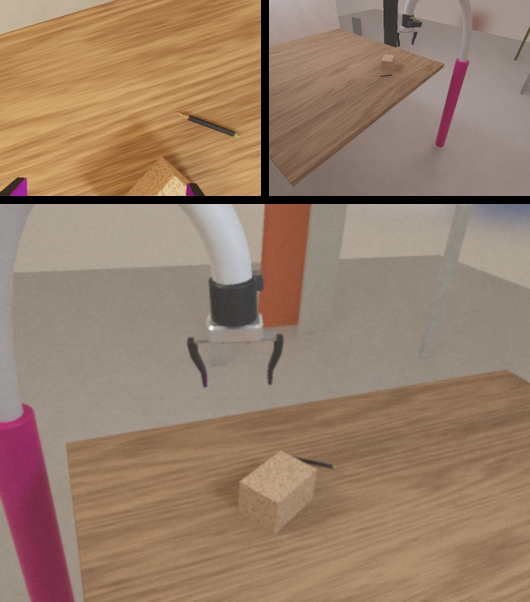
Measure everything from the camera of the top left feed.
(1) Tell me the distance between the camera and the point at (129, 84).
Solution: 0.283 m.
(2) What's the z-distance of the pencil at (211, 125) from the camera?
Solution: 0.290 m.
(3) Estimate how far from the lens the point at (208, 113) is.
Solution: 0.296 m.
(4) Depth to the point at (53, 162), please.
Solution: 0.282 m.
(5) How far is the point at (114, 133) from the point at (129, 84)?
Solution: 0.067 m.
